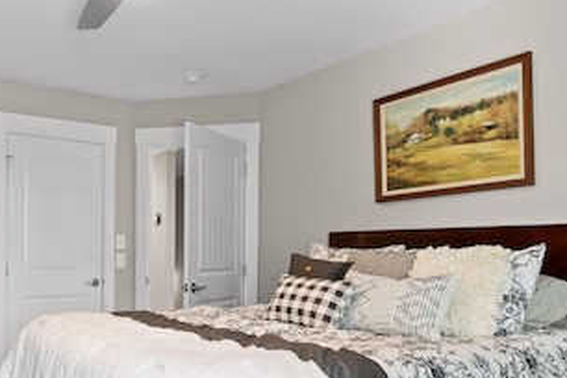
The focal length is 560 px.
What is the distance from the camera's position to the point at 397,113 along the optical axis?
11.4 ft

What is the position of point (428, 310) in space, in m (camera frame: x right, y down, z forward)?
(0.57, 0.51, 2.38)

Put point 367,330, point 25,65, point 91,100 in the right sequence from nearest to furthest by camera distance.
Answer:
point 367,330, point 25,65, point 91,100

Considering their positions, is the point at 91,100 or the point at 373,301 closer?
the point at 373,301

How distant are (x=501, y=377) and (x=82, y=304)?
10.4 ft

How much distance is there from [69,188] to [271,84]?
5.67 feet

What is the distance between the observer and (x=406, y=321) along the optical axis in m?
2.38

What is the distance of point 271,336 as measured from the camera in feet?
6.69

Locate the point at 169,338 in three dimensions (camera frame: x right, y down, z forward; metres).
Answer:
(-0.40, 0.52, 1.87)

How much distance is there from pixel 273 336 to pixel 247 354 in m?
0.50

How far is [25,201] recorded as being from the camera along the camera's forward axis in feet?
12.9

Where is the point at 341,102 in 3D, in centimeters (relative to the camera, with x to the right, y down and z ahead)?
(34, -54, 384)

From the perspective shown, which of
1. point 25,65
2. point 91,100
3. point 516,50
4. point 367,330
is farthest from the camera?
point 91,100

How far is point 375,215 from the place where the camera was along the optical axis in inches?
140

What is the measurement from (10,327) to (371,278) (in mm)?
2704

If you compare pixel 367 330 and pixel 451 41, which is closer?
pixel 367 330

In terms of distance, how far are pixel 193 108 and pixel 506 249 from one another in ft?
8.76

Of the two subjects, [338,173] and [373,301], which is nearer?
[373,301]

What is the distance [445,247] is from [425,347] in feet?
3.26

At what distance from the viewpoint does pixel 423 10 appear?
3.20 m

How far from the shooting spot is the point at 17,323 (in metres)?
3.79

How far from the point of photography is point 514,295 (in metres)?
2.48

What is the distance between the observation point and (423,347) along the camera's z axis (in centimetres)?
199
